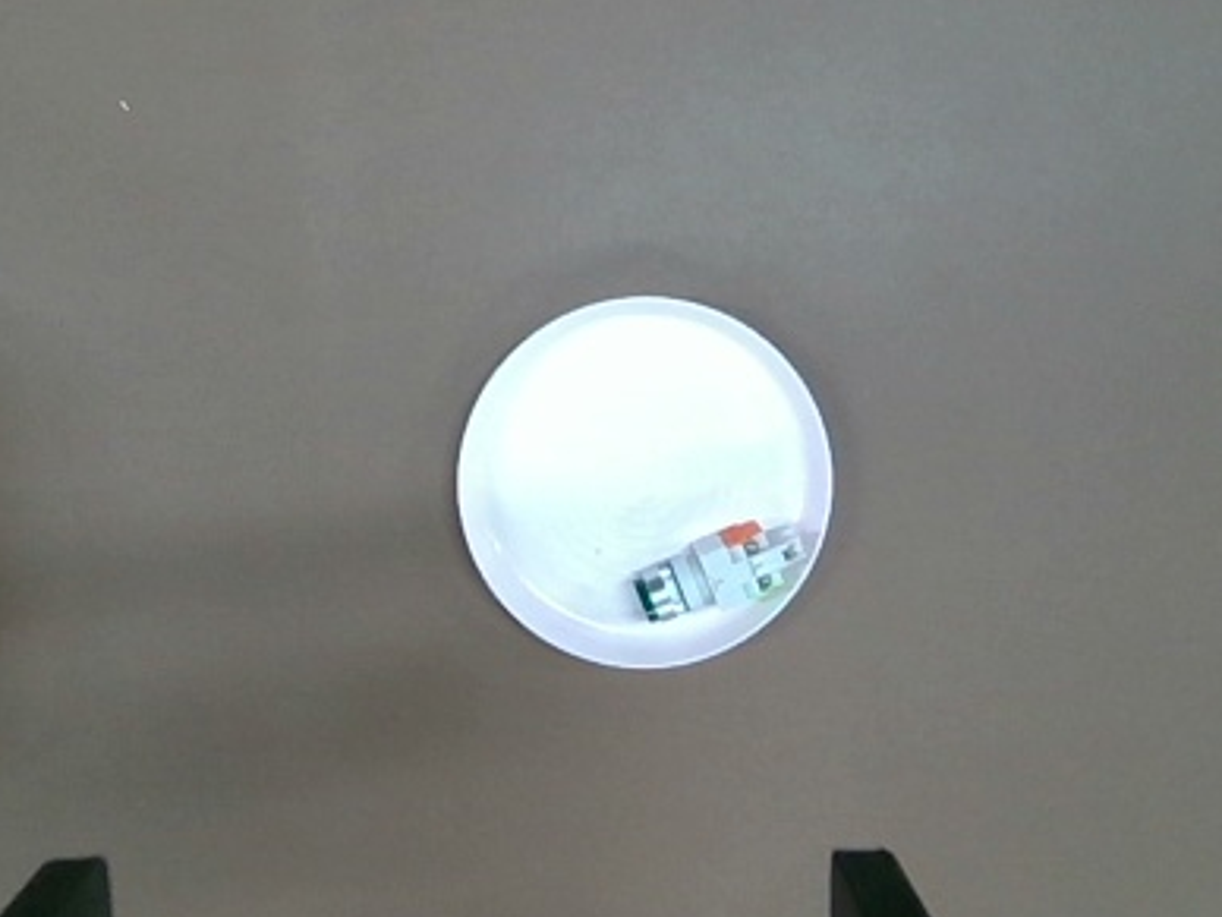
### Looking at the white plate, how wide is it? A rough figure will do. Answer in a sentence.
It's about 18cm across.

